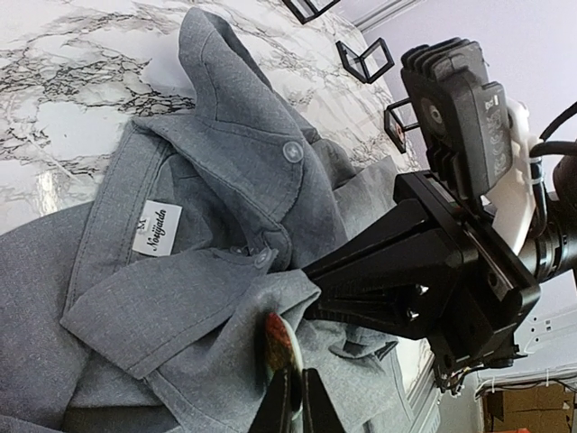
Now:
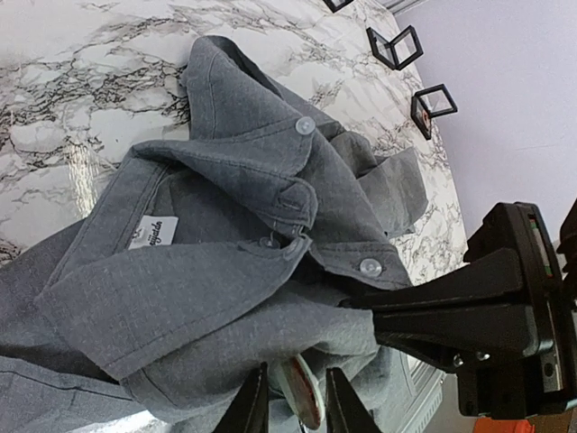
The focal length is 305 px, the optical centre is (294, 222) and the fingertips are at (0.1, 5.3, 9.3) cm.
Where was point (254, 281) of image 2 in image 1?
[232, 287]
